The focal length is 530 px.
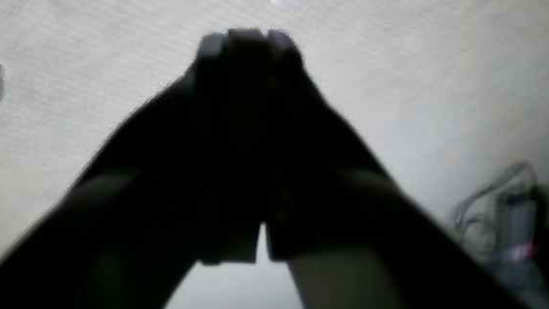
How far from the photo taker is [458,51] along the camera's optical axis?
35.11 inches

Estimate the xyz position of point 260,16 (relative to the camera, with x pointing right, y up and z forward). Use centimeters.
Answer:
(-1.9, 19.0, 71.0)

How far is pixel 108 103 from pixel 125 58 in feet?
0.274

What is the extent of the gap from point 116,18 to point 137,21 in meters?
0.026

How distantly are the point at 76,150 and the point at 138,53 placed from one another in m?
0.202

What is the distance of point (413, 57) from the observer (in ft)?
2.857

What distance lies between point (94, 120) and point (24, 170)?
143mm

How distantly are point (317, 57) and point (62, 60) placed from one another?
1.217 feet

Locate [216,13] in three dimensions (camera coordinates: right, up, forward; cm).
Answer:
(-7.8, 18.9, 68.3)

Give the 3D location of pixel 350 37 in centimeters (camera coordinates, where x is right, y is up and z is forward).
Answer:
(11.4, 17.9, 79.2)

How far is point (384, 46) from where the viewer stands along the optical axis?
0.830 metres

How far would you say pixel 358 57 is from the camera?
831mm

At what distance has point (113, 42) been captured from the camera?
26.29 inches

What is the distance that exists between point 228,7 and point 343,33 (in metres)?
0.192

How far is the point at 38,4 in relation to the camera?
595mm

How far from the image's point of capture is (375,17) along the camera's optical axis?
777 millimetres

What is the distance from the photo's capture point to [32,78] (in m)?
0.670

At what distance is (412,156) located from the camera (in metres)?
1.088
